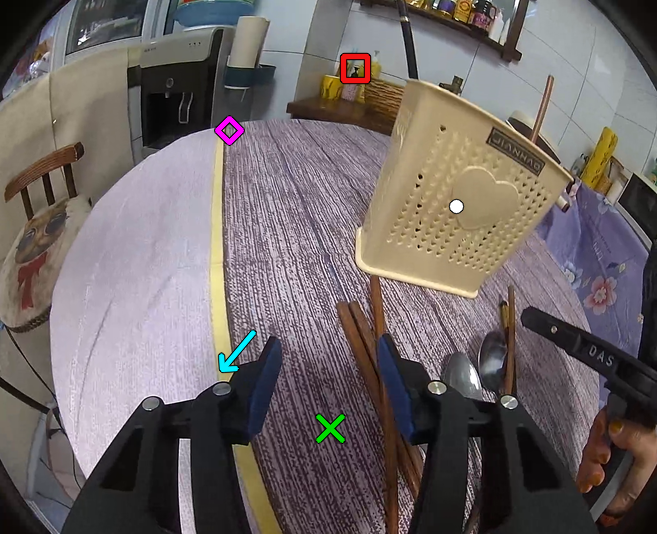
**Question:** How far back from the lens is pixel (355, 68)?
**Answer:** Around 0.814 meters.

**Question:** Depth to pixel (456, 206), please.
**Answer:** Around 0.153 meters.

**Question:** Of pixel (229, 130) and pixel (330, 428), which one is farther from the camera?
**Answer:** Pixel (229, 130).

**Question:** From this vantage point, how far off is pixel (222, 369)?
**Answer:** Around 0.131 meters.

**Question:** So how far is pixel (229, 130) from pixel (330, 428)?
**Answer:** Around 0.464 meters.

